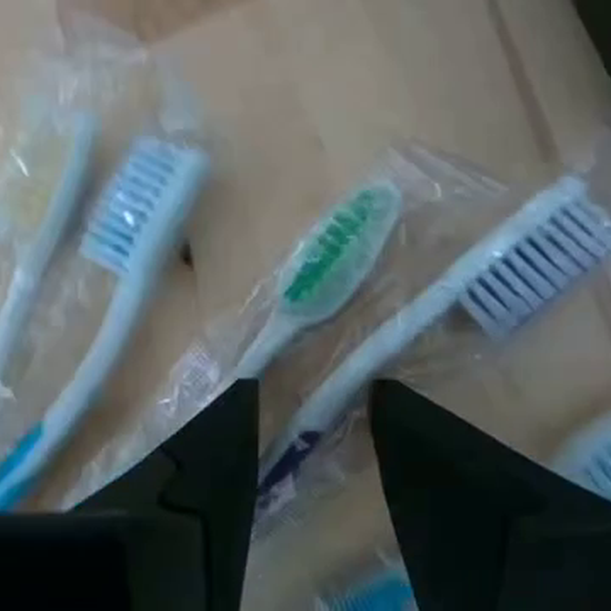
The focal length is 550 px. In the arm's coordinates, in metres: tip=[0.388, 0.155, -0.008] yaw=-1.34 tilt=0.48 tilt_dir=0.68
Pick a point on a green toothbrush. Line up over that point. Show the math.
Green toothbrush: pixel (330, 265)
Spot straight below the gripper: (317, 401)
Gap right in the picture ≈ 0.003 m
Gap up in the picture ≈ 0.026 m
Picture right, in the arm's axes = (cos(yaw), sin(yaw)) = (cos(-1.34), sin(-1.34)) = (0.229, -0.973)
Picture up, in the arm's axes = (-sin(yaw), cos(yaw)) = (0.973, 0.229)
Move = gap right × picture right + gap up × picture up = 0.003 × (0.229, -0.973) + 0.026 × (0.973, 0.229) = (0.026, 0.003) m
Target = tip + move = (0.388, 0.155) + (0.026, 0.003) = (0.414, 0.158) m
Length of the move = √(0.026² + 0.003²) = 0.026 m
Lined up to begin with (within 0.02 m)? 0.026 ≥ 0.02, so no
